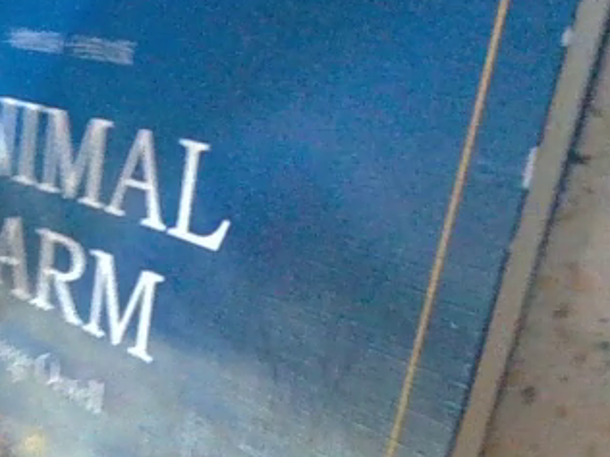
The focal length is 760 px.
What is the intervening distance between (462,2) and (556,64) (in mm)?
13

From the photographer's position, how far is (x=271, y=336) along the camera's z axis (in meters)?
0.103

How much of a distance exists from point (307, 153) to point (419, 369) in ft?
0.100

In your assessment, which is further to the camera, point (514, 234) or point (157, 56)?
point (157, 56)

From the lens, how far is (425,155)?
92 mm

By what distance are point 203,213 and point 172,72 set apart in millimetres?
21

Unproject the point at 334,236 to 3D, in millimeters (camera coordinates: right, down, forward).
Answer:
(4, 1, 98)

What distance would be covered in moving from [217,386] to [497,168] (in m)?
0.048

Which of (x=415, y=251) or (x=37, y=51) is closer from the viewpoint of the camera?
(x=415, y=251)

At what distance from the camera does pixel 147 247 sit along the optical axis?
112 mm

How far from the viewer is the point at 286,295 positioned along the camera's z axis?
0.332 feet

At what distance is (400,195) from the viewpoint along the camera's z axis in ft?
0.308

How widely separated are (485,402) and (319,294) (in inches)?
1.08

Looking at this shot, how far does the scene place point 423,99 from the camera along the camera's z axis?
3.63 inches

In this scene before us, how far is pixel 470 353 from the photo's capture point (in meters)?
0.090

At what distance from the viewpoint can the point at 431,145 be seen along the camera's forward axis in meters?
0.092

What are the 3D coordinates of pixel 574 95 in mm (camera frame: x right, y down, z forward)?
(30, -15, 93)

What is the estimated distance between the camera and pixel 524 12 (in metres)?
0.087

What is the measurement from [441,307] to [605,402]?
2.7 centimetres

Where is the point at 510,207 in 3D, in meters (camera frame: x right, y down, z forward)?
(0.022, -0.002, 0.088)

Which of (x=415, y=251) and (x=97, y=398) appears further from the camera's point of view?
(x=97, y=398)
